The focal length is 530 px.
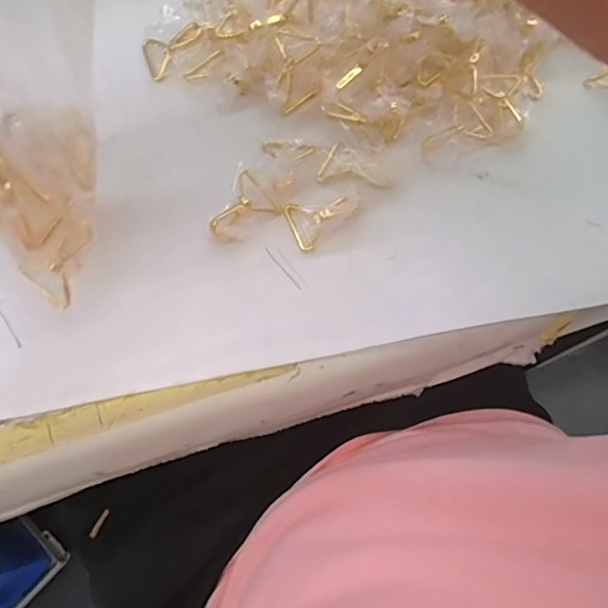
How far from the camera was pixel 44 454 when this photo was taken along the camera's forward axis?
404 mm

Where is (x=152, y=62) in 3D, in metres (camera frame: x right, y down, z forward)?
(-0.148, -0.237, 0.522)

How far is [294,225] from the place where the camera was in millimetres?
456

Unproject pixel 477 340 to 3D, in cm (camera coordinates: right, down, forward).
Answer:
(14.2, 2.9, 43.4)

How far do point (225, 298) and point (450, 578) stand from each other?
268 mm

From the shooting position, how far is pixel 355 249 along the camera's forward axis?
0.45 metres

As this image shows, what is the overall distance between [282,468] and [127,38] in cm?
49.2

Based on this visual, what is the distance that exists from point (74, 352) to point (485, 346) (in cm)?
33.6

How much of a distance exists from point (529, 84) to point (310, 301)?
0.933 feet

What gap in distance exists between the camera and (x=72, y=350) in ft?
1.42

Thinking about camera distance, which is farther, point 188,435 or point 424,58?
point 424,58

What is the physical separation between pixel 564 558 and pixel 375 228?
0.29 meters

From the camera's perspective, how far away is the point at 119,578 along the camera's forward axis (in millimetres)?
574

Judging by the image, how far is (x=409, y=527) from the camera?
303 mm

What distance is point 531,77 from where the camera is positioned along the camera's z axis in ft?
1.62

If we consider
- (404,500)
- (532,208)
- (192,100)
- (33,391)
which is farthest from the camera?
(192,100)

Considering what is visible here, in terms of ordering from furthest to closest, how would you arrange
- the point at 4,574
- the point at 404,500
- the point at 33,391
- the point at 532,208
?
the point at 4,574 → the point at 532,208 → the point at 33,391 → the point at 404,500

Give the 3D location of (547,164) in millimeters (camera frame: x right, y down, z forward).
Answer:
(209, -120, 458)

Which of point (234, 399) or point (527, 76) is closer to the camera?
point (234, 399)

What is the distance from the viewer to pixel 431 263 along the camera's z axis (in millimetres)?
463

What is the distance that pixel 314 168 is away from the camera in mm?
472

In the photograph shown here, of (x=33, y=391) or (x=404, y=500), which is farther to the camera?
(x=33, y=391)
